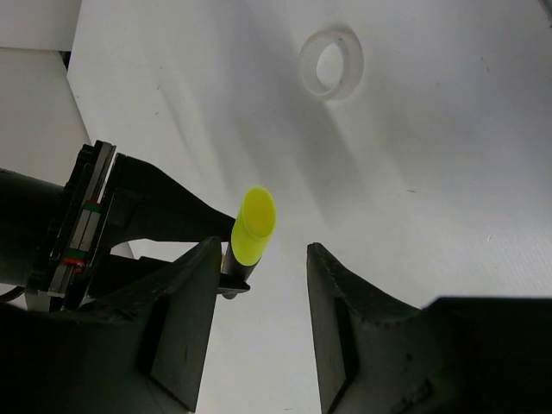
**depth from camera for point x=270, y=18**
approximately 30.4 cm

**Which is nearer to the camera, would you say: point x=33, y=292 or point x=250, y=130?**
point x=33, y=292

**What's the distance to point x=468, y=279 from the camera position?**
approximately 23.3 cm

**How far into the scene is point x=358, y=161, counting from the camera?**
approximately 27.4 cm

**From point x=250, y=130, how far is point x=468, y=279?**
approximately 24.1 cm

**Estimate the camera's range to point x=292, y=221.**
approximately 34.2 cm

